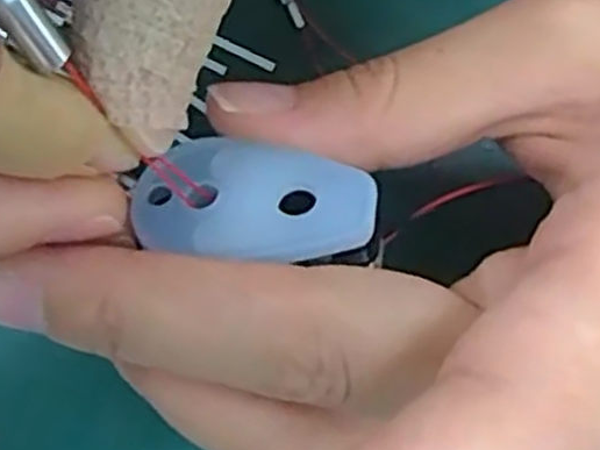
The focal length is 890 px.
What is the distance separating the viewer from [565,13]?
0.137 m

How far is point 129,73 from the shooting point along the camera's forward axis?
0.368ft

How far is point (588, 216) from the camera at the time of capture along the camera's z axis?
0.107 metres

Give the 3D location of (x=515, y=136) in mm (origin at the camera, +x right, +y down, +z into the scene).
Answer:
(33, -14, 140)

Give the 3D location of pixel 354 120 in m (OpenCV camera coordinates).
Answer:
(0.008, -0.016, 0.133)

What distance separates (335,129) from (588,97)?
37 mm

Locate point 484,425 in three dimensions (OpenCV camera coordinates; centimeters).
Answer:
(1.6, 1.8, 8.4)

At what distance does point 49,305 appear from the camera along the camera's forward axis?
12.1 centimetres

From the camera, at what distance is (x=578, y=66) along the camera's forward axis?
13.4 centimetres

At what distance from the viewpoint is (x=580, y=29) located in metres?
0.136

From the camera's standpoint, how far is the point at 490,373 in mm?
89

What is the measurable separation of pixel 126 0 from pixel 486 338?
6.0 cm

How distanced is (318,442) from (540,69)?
6.4 centimetres

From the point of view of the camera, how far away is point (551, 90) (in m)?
0.134

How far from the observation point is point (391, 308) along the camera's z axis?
11.8 centimetres
